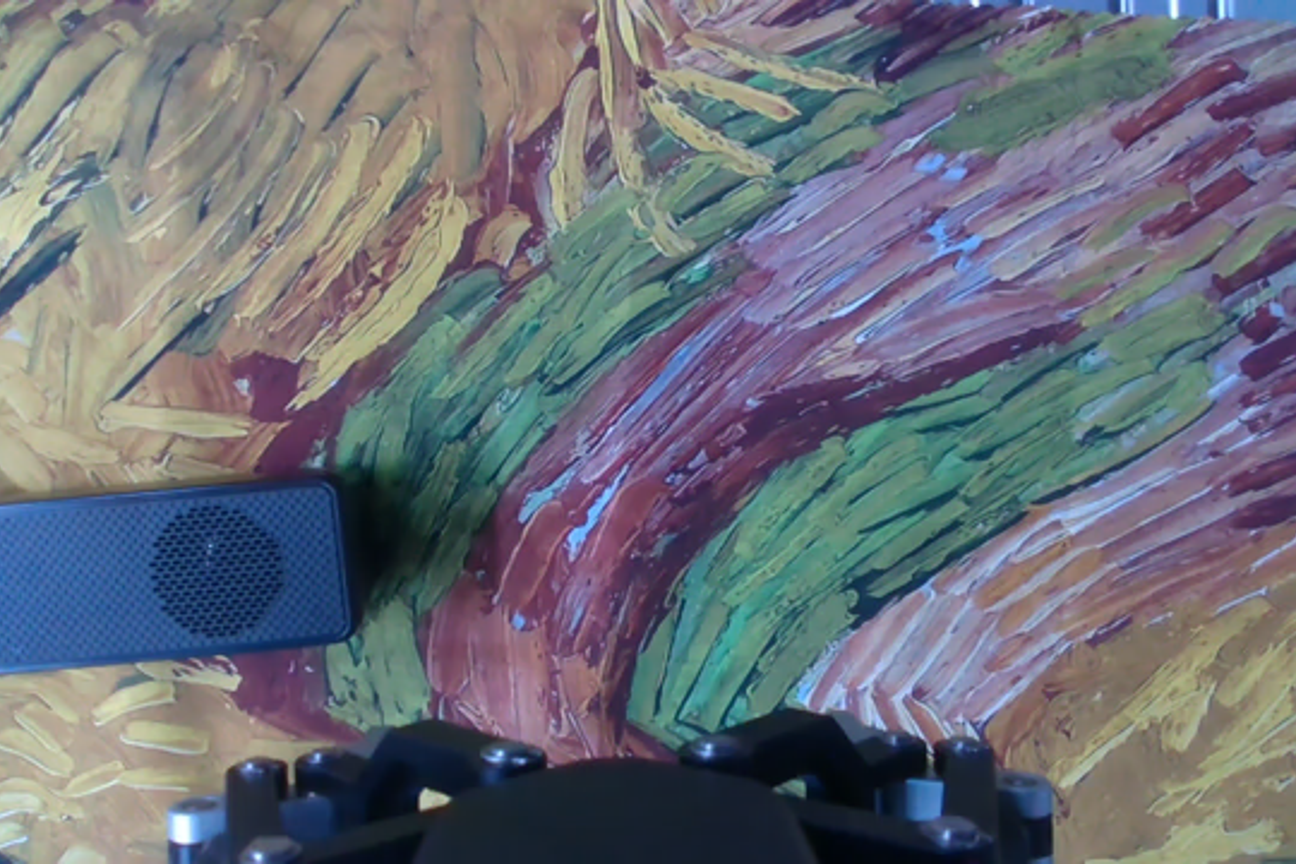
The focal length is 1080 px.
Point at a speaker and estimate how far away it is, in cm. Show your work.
Location: (195, 572)
Edge pixels: (92, 496), (107, 663)
Apparent size = √((107 - 92)² + (663 - 496)²) = 168 px
True size ≈ 5.8 cm
Distance = focal length × true size / apparent size = 1080 × 5.8 / 168 = 37.3 cm
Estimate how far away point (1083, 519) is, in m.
0.433
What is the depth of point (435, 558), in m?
0.425
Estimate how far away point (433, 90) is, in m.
0.426
